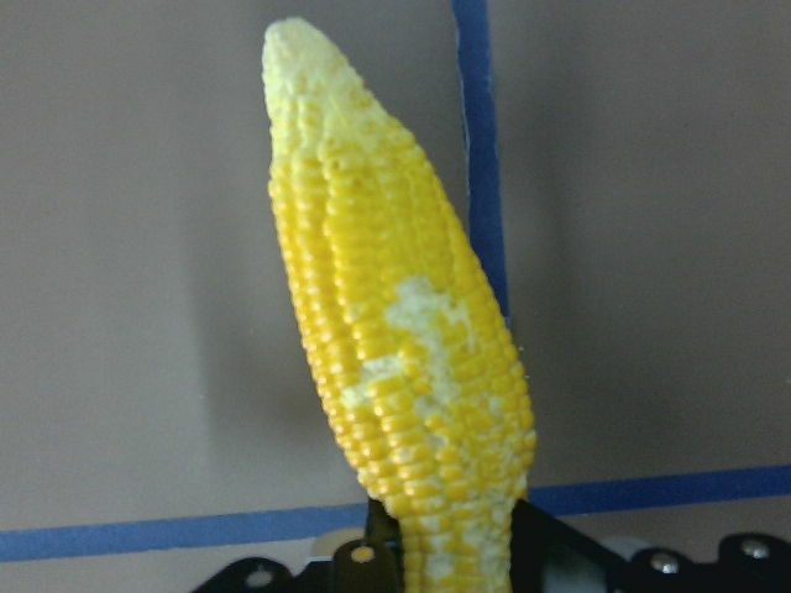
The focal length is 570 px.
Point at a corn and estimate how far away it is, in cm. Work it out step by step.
Pixel: (415, 367)
Opposite edges: (302, 341), (482, 272)
Apparent size = sqrt((482 - 302)^2 + (341 - 272)^2) = 193 px
True size: about 4.3 cm
Depth = focal length * true size / apparent size = 570 * 4.3 / 193 = 12.7 cm
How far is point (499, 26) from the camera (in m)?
0.171
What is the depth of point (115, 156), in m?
0.172
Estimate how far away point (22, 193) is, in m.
0.172
